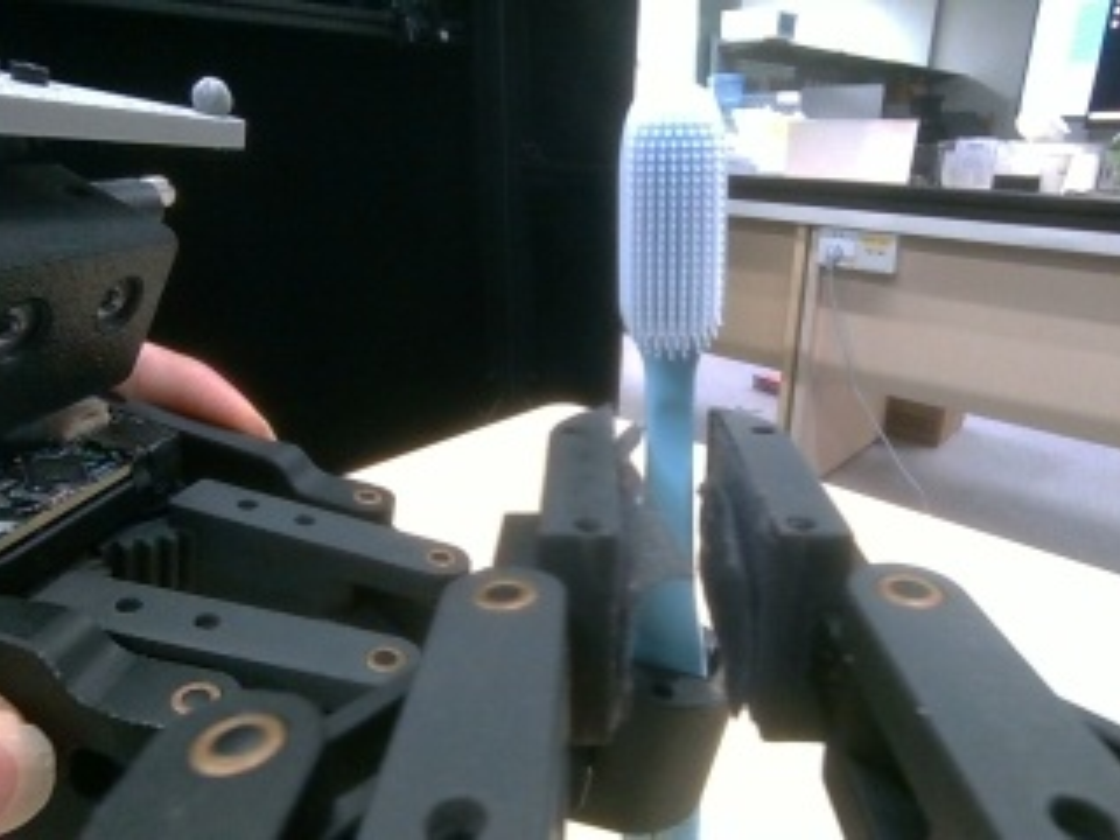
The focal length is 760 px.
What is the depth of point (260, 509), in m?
0.13
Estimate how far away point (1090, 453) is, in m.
2.13
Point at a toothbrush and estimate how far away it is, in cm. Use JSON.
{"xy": [670, 166], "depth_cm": 8.8}
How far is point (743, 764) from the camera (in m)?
0.31
